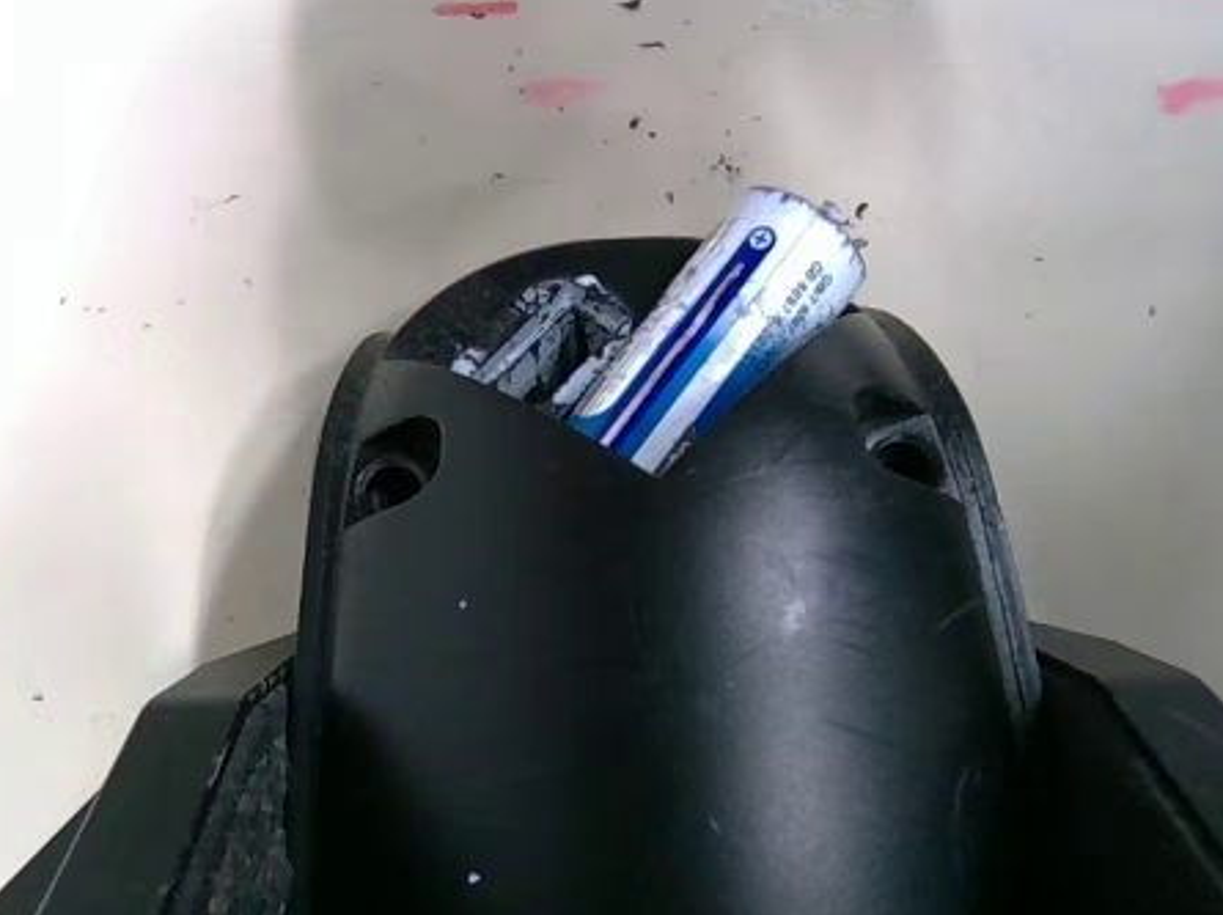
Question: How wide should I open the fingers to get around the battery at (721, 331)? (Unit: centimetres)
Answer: 1.1 cm.

